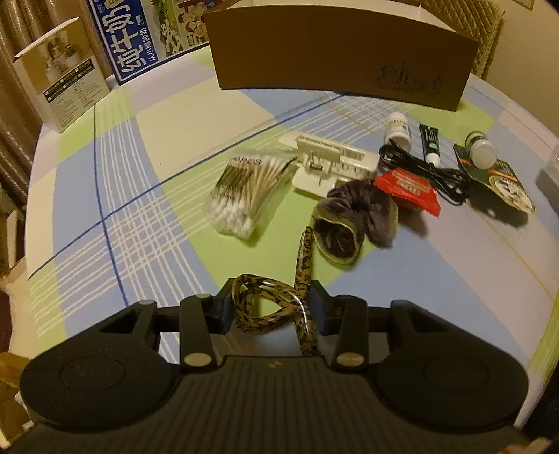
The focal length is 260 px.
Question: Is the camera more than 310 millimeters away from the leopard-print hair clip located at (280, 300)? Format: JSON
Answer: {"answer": false}

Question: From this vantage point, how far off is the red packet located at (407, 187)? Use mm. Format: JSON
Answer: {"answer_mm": 167}

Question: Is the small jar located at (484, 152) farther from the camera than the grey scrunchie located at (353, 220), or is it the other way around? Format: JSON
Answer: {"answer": "small jar"}

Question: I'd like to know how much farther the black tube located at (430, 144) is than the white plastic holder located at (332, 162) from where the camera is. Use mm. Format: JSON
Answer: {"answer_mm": 30}

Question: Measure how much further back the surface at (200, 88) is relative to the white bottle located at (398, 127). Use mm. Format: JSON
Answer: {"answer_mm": 122}

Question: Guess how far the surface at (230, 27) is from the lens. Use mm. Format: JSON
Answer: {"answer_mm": 246}

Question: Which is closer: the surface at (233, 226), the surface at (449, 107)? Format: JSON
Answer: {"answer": "surface at (233, 226)"}

